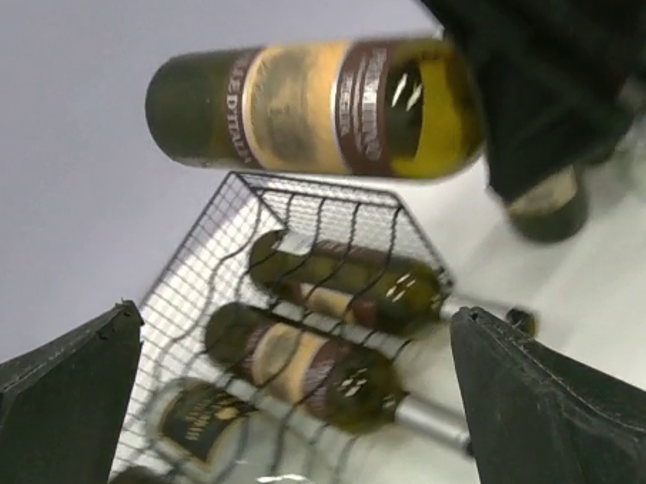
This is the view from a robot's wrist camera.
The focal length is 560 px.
- In the actual world, the brown label near [201, 413] is how far from the wine bottle near [364, 286] (centimeters)? Just the number.
= 17.7
- Would the brown label near [201, 413] go between two walls 10cm apart?
= Yes
- What's the camera's distance to the brown label near [201, 413] (centimeters)? Just the number.
= 47.8
- closer to camera: the wine rack near [206, 277] or the wine bottle near [364, 286]?
= wine bottle
